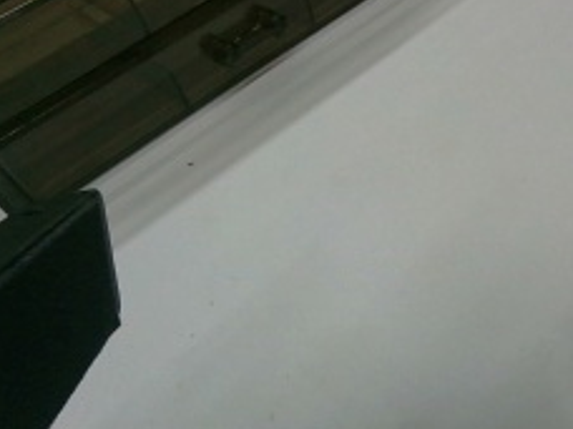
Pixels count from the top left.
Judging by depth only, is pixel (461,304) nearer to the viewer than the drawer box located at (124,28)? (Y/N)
Y

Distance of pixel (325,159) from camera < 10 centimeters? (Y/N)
N

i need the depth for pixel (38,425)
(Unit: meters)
0.073

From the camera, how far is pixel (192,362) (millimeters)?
161

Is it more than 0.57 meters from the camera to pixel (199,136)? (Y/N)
N

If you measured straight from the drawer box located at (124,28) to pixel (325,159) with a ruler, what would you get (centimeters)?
8.8

